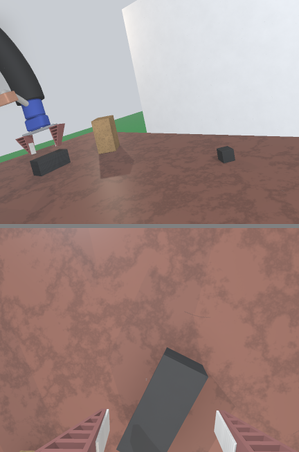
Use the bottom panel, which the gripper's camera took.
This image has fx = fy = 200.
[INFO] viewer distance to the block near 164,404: 151 mm.
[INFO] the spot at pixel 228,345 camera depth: 177 mm.
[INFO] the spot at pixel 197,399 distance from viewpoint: 186 mm.
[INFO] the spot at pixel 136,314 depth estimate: 186 mm.
